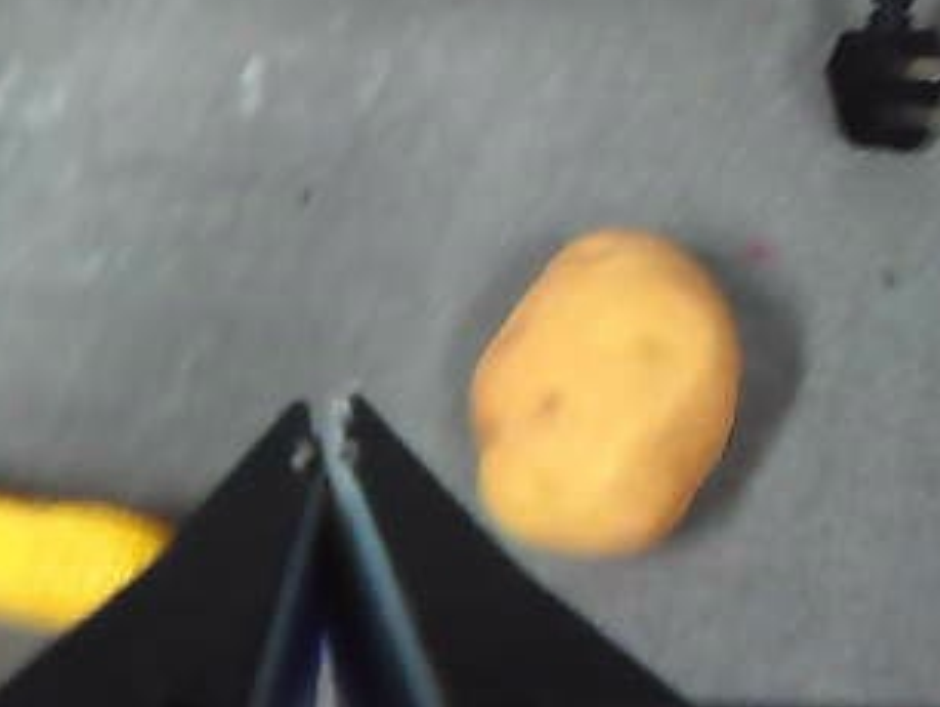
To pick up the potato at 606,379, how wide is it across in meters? ~0.065 m
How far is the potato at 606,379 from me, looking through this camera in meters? ~0.352 m
